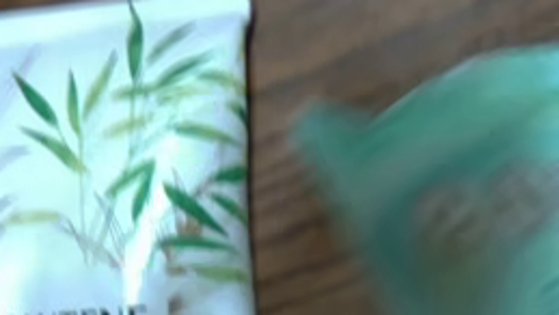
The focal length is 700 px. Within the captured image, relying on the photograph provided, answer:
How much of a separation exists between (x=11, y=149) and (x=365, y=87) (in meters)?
0.076

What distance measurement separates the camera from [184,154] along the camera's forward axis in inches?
5.73

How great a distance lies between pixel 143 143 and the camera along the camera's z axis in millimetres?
146

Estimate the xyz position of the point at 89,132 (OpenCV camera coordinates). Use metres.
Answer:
(-0.038, -0.005, 0.148)

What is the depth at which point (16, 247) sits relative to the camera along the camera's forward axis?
145 millimetres

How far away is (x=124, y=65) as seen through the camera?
151 mm

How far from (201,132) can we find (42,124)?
33 millimetres

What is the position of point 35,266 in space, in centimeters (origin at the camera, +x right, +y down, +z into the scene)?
(-4.8, 2.2, 14.3)

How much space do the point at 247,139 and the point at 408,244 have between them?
0.044 meters

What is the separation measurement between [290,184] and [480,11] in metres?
0.057

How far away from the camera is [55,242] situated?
0.143 metres

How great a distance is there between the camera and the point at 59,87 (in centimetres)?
15.3

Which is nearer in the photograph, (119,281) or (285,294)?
(119,281)

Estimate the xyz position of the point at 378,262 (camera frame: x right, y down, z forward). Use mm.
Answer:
(22, 23, 155)

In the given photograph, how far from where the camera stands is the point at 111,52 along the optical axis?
15.3cm

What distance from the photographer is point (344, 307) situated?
0.161m

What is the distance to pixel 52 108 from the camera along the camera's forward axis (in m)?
0.151

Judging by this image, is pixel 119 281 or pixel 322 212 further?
pixel 322 212

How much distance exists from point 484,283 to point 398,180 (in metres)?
0.028

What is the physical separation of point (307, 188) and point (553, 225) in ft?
0.182
